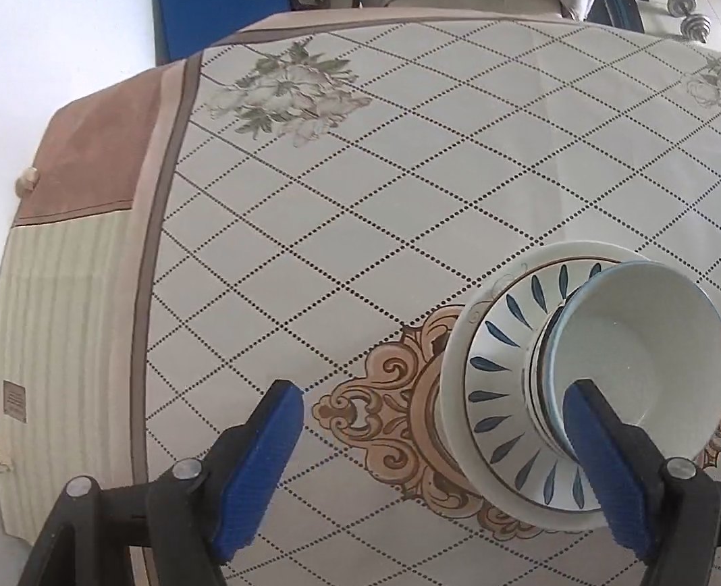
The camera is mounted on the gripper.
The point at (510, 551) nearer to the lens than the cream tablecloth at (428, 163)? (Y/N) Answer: Y
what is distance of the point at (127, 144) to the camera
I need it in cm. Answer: 44.4 cm
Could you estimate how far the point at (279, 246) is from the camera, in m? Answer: 0.362 m
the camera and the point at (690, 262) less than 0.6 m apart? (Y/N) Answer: Y
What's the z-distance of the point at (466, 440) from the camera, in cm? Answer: 24.9 cm
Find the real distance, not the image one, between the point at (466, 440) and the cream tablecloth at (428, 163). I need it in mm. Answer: 232 mm
